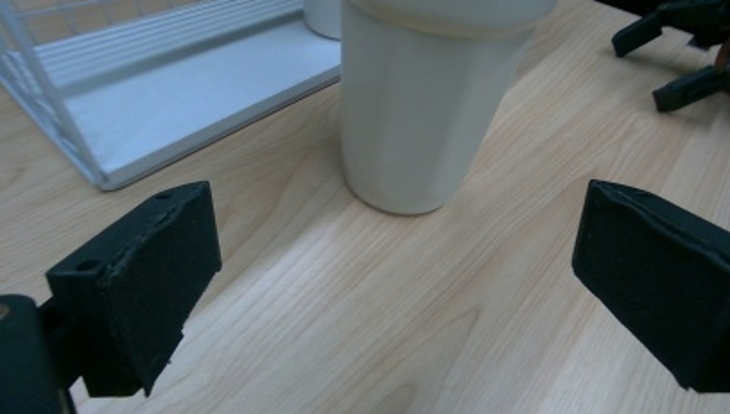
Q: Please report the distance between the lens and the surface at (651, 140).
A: 297 mm
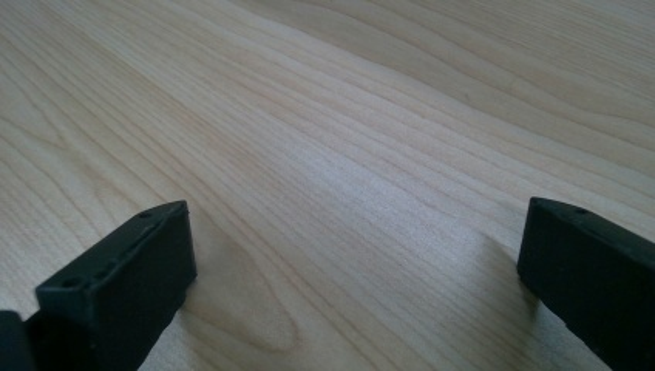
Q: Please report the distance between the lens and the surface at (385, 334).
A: 88 mm
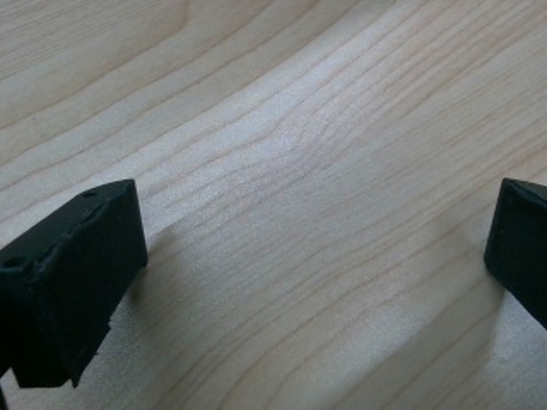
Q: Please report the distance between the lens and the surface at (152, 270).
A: 100 mm
